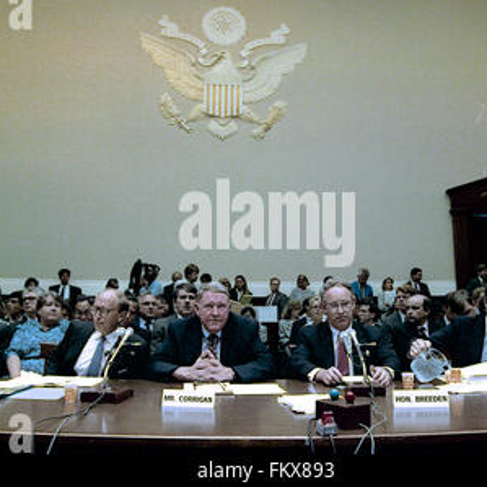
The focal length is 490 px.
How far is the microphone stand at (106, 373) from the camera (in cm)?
177.3
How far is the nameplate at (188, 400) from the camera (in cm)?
169.3
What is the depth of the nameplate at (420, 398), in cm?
164.2
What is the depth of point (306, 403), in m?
1.727
